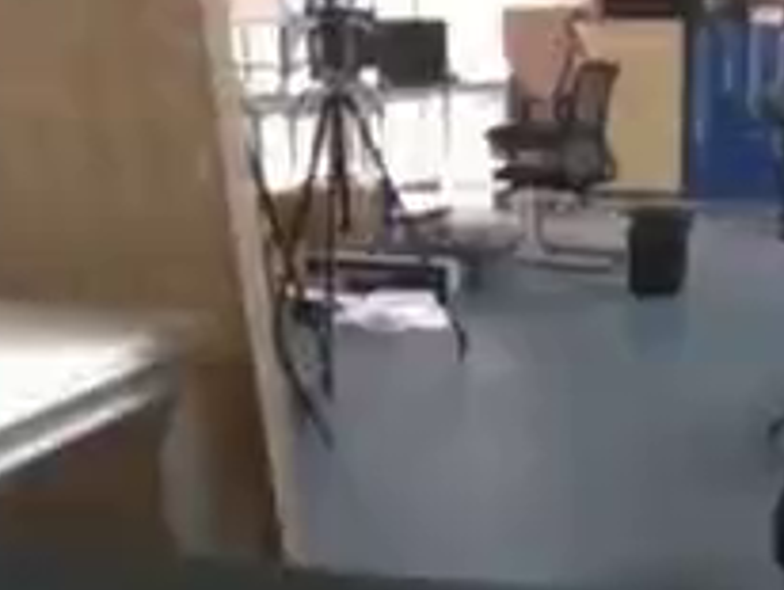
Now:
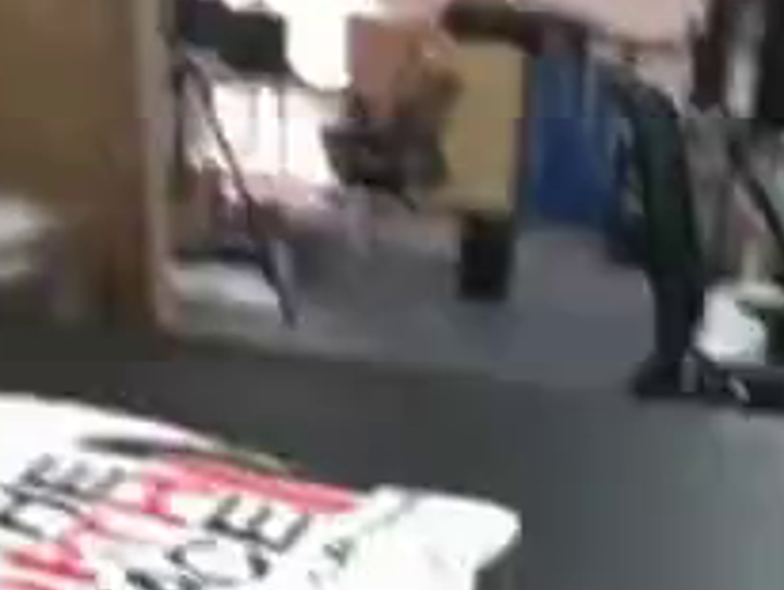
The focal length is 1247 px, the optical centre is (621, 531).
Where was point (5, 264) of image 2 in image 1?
[106, 406]
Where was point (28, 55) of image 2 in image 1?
[130, 154]
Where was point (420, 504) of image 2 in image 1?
out of view
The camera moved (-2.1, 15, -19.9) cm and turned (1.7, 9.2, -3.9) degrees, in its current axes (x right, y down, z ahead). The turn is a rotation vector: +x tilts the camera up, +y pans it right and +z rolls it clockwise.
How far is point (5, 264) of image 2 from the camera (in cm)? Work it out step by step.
Same point in image 1: (106, 406)
Lens distortion: small
With the camera's turn undone = (106, 406) rotated by (-1.7, -9.2, 3.9) degrees = (-135, 390)
Shift in x = -135 - 5 = -140 px
Pixels from centre = -135 - 621 = -756 px
Depth = (focal length × move right - pixels from centre × move ahead) / shift = (1247 × (-2.1) - (-756) × (-19.9)) / (-140) = (-2618.7 - 15044.4) / (-140) = -17663.1 / (-140) = 126.2 cm
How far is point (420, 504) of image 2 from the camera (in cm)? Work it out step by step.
Same point in image 1: out of view, so can't triangulate
Depth by eye ≈ 51.5 cm
